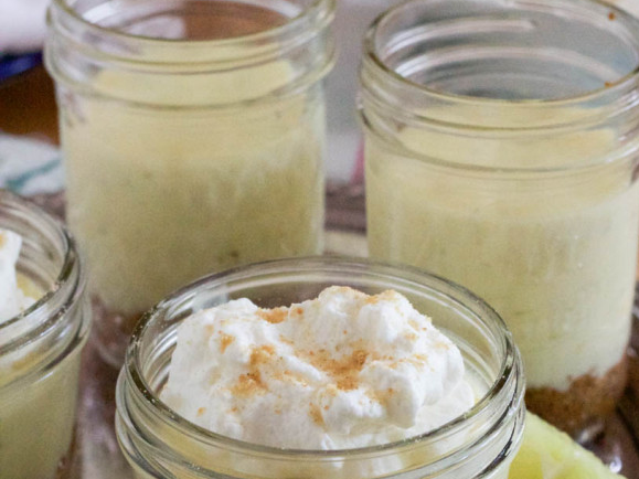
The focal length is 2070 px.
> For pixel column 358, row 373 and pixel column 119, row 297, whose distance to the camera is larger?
Pixel column 119, row 297.
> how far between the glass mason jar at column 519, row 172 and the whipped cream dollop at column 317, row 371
About 8.1 centimeters.
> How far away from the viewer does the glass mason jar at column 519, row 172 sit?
About 45.2 centimeters.
